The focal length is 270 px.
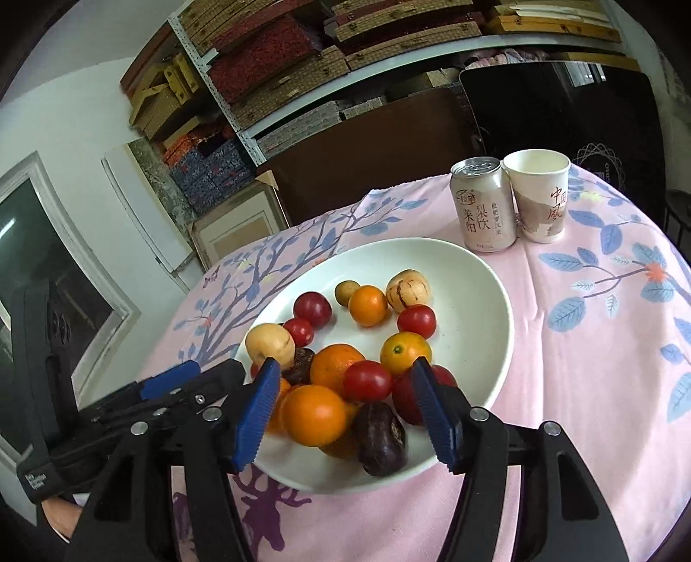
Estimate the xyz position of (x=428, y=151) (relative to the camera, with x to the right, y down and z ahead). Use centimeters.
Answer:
(30.1, -52.9, 85.4)

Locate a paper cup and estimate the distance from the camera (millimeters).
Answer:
[540,199], 185 millimeters

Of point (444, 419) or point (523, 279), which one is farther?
point (523, 279)

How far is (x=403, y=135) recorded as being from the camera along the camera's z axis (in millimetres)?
839

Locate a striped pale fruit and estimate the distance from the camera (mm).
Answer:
(407, 291), 211 mm

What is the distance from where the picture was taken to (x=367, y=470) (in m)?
0.120

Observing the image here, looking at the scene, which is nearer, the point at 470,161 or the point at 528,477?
the point at 528,477

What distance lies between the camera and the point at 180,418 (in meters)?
0.091

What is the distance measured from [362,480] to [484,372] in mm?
99

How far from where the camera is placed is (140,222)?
105.6 centimetres

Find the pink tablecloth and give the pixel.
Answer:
[605, 346]

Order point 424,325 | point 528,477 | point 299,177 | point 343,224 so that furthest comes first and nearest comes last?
point 299,177 > point 343,224 > point 424,325 > point 528,477

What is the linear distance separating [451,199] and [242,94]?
968 millimetres

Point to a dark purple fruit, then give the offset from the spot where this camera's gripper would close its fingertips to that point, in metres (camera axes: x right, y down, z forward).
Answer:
(382,439), offset (0.017, 0.038, -0.007)

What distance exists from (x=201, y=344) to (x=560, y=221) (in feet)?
1.672

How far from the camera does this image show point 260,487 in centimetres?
16.9

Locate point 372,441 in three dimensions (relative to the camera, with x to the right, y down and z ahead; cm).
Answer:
(1.3, 7.5, 12.2)

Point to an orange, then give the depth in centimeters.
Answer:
(313, 415), 12.9 centimeters

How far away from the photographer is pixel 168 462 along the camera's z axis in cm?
5.9

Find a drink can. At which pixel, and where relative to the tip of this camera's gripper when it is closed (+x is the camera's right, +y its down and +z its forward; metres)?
[484, 205], offset (0.127, -0.119, 0.086)

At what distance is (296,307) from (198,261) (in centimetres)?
144.4

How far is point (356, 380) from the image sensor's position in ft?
0.501

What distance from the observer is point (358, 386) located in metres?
0.152
